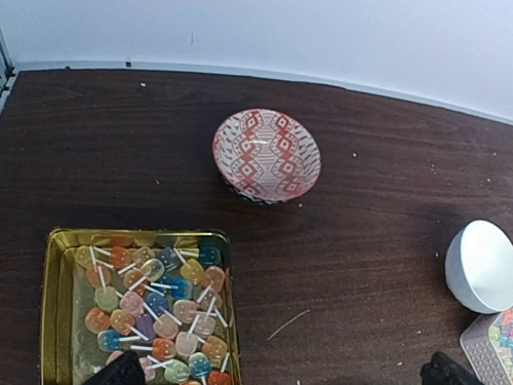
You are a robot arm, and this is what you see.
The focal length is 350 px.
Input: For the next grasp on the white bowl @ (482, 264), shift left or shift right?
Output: right
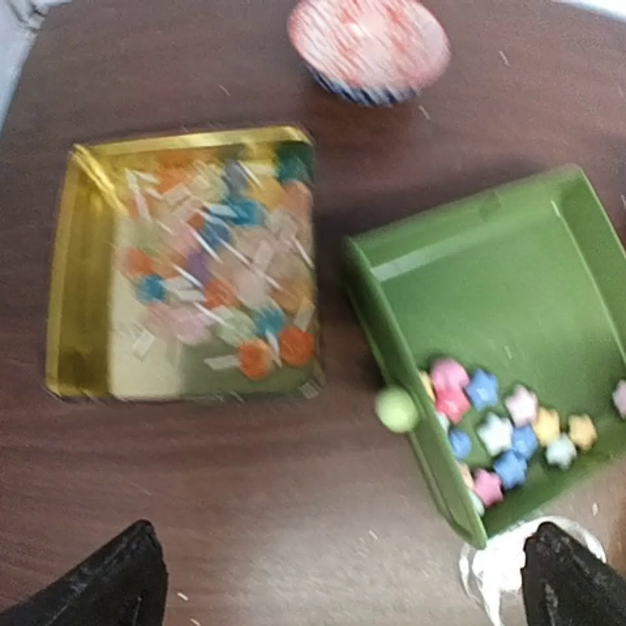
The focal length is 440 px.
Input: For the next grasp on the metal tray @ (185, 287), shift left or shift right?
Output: left
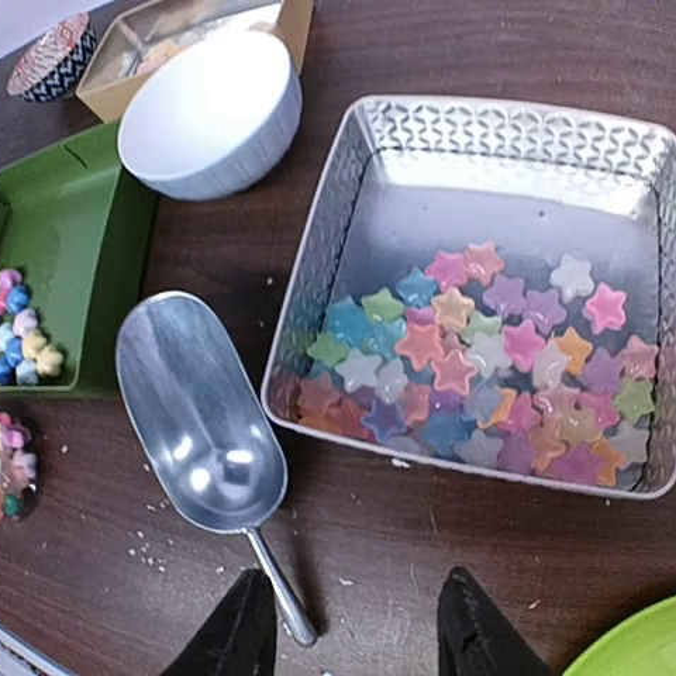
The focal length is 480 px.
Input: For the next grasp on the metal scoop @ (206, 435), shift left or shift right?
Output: left
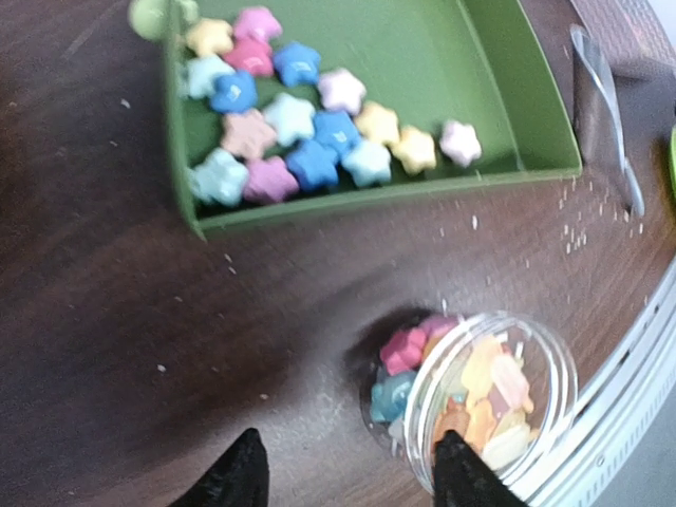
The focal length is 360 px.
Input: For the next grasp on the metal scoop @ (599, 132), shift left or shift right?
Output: right
